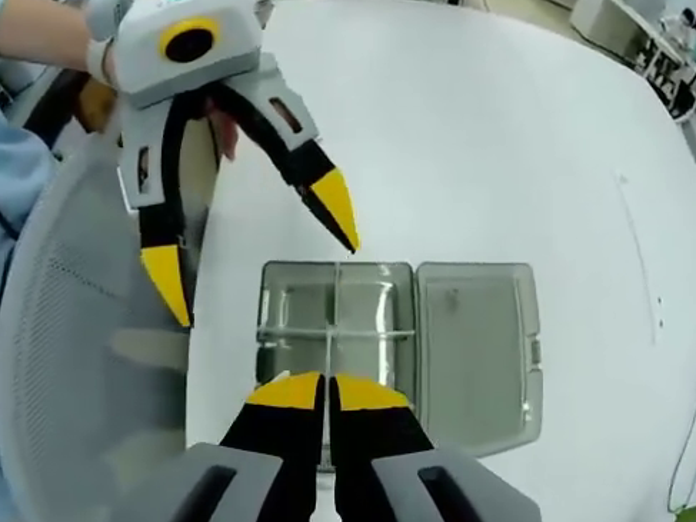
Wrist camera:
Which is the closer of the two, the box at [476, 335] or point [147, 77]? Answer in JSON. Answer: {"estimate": "point [147, 77]"}
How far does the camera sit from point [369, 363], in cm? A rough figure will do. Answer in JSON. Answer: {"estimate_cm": 24}
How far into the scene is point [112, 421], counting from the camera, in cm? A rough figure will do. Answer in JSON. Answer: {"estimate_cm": 20}
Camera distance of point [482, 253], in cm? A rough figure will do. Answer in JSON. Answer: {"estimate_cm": 28}
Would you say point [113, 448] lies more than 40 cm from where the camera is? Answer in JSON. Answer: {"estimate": false}
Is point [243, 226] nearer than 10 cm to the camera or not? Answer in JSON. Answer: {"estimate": false}
